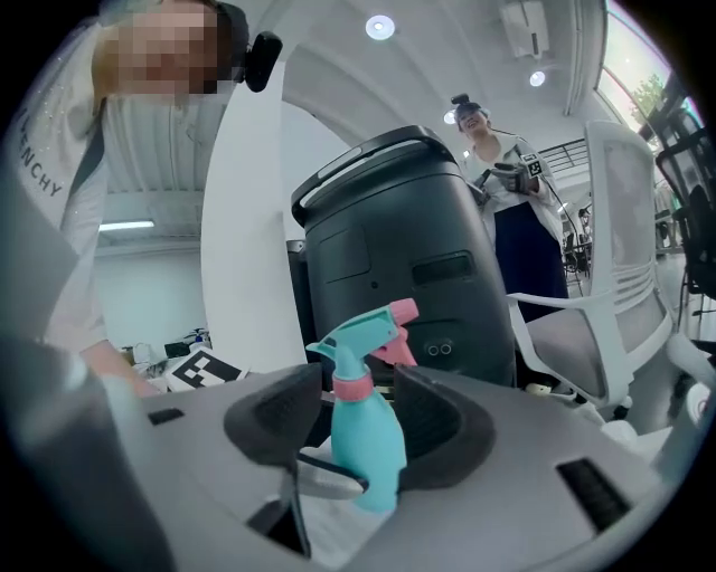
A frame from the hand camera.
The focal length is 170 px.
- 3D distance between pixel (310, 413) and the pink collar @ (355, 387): 4 centimeters
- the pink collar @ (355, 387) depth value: 11 centimeters
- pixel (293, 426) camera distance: 7 centimeters
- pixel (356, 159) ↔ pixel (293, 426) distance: 44 centimeters
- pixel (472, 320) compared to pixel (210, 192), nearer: Pixel (472, 320)
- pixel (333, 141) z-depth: 219 centimeters
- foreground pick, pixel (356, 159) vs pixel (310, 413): Pixel (310, 413)
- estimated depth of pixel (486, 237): 31 centimeters
